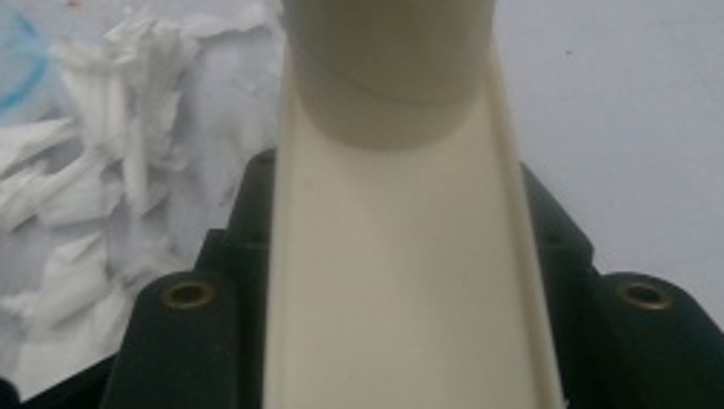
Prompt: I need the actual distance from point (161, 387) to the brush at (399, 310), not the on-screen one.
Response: Roughly 2.9 cm.

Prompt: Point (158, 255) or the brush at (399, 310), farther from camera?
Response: Point (158, 255).

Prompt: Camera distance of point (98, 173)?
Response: Roughly 14.3 cm.

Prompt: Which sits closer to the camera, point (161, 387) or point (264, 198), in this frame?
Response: Point (161, 387).

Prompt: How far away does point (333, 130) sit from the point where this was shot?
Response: Roughly 9.1 cm.

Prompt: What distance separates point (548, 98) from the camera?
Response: Roughly 20.4 cm.

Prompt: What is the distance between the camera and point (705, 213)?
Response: Roughly 19.4 cm.

